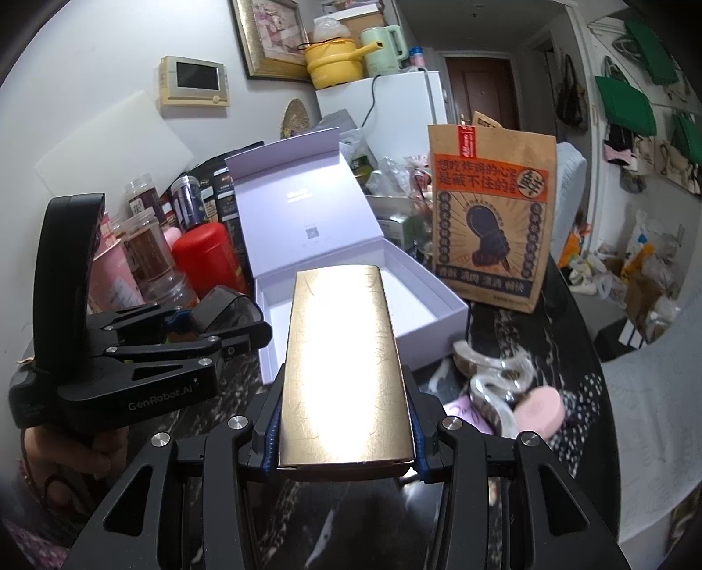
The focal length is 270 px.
Question: Next: the gold box located at (345,364) or the spot at pixel (299,238), which is closer to the camera?
a. the gold box located at (345,364)
b. the spot at pixel (299,238)
Answer: a

Question: Give me the depth of the spot at pixel (327,459).
a. 0.144 meters
b. 0.074 meters
Answer: b

Question: I want to know how far the spot at pixel (395,420) is from the camera.
a. 0.083 meters
b. 0.119 meters
c. 0.058 meters
d. 0.041 meters
Answer: a

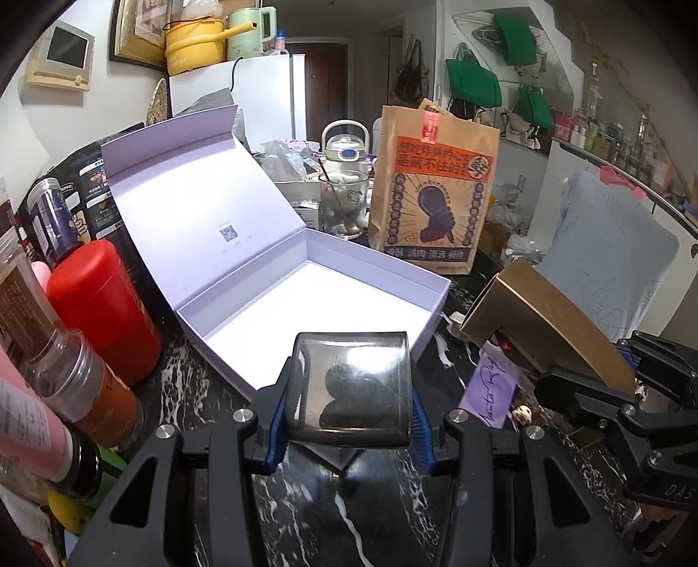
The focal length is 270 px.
Question: Next: the spot at pixel (234,408) or the spot at pixel (437,331), which is closer to the camera?
a. the spot at pixel (437,331)
b. the spot at pixel (234,408)
Answer: b

Question: Give me the depth of the spot at pixel (485,140).
a. 0.262 meters
b. 0.057 meters
c. 0.157 meters
d. 0.095 meters
Answer: a

Question: I want to know how far the spot at pixel (473,360) is from the camera.
a. 0.162 meters
b. 0.276 meters
Answer: b

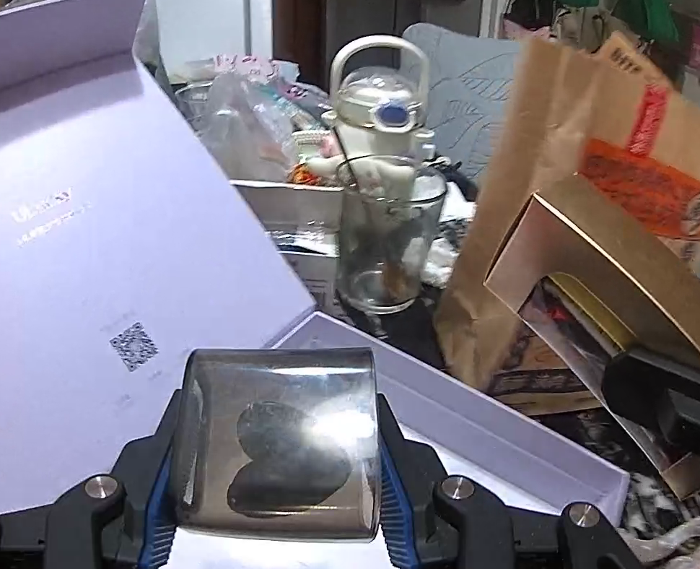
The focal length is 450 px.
Question: Next: the white bottle located at (374,117) or the open lilac gift box located at (2,232), which is closer to the camera?
a. the open lilac gift box
b. the white bottle
Answer: a

Question: Give me the depth of the gold carton located at (630,275).
a. 0.099 meters
b. 0.043 meters
c. 0.065 meters
Answer: a

Question: I want to know how far the spot at pixel (383,228) is from the camera.
a. 0.185 meters
b. 0.354 meters
Answer: b

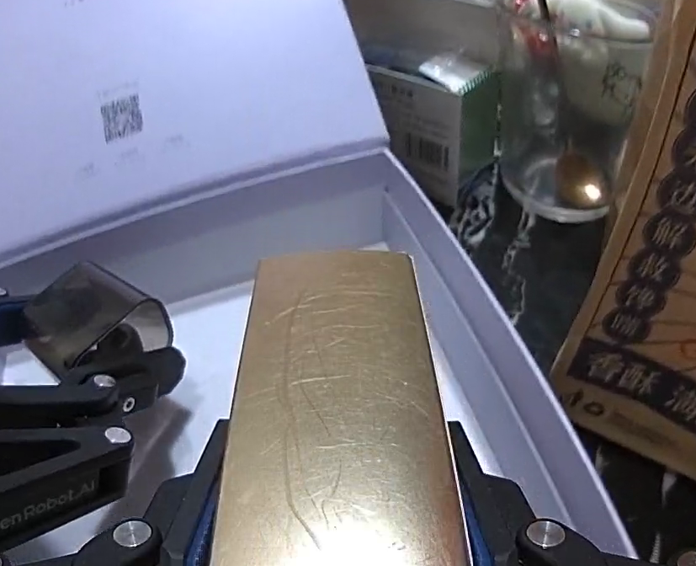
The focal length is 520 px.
Question: Next: the spot at pixel (645,445) or the spoon located at (581,180), which is closer to the camera?
a. the spoon located at (581,180)
b. the spot at pixel (645,445)
Answer: b

Question: Give me the depth of the long gold box located at (338,429).
a. 0.066 meters
b. 0.097 meters
Answer: b

Question: I want to know how far the spot at pixel (659,254) is from the camera.
a. 0.223 meters
b. 0.120 meters
c. 0.035 meters
d. 0.064 meters
Answer: b

